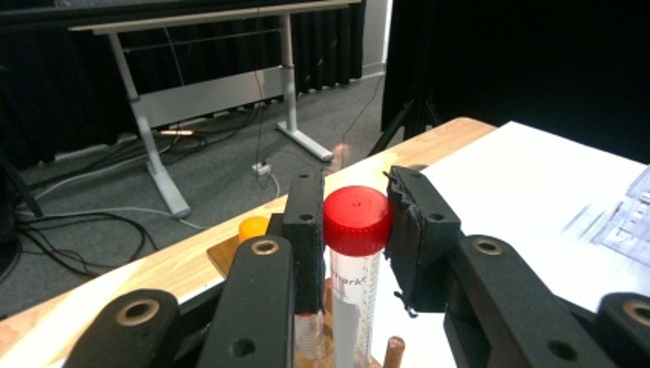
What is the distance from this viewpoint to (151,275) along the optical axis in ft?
1.153

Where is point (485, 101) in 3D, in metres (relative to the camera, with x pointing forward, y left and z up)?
(1.261, -0.615, 0.313)

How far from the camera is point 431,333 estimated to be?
10.90 inches

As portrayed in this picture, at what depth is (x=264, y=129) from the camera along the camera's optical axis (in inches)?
79.07

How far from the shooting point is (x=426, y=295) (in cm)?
7.8

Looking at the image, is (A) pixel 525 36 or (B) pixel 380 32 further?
(B) pixel 380 32

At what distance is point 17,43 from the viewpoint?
1421 millimetres

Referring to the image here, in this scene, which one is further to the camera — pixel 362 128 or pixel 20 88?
pixel 362 128

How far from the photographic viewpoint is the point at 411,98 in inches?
61.48

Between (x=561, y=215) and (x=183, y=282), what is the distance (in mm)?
445

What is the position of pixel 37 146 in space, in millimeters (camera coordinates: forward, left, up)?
(1604, 1393, 183)

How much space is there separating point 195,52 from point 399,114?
1113 millimetres

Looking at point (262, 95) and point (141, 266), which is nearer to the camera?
point (141, 266)

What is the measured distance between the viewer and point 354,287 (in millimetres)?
96

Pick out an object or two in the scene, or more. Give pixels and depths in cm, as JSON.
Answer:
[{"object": "red-capped tube", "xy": [354, 261], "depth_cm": 9.0}]

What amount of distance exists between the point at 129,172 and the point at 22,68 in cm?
61.7

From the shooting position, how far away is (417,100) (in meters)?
1.541

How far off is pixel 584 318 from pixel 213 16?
1.077 m
